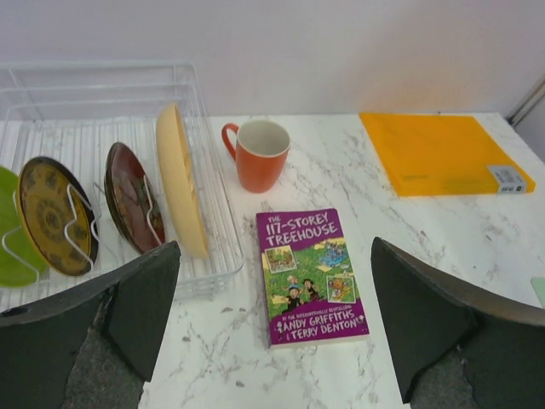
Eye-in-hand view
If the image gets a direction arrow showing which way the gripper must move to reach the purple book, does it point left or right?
right
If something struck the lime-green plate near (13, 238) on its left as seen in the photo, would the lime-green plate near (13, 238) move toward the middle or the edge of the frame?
the middle
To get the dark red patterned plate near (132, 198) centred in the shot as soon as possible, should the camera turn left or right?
left
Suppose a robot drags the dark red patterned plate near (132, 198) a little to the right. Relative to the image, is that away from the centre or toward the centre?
toward the centre
